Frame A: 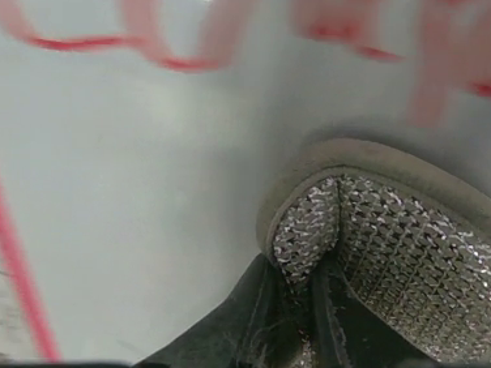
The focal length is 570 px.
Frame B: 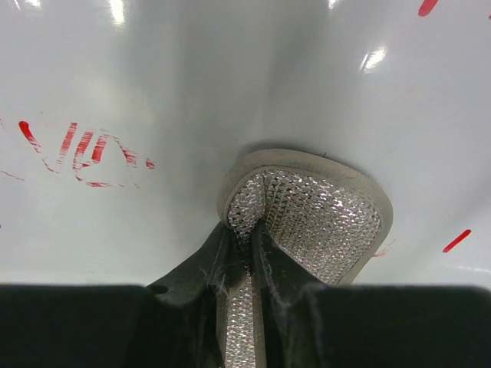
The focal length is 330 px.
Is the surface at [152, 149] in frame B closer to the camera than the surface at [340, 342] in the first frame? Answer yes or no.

no

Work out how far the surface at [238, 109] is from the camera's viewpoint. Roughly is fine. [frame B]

122 millimeters

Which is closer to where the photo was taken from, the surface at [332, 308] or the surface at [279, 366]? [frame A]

the surface at [332, 308]

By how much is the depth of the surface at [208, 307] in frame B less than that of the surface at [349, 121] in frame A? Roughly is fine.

78 millimeters

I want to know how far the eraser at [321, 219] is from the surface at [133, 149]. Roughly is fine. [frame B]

83 millimeters

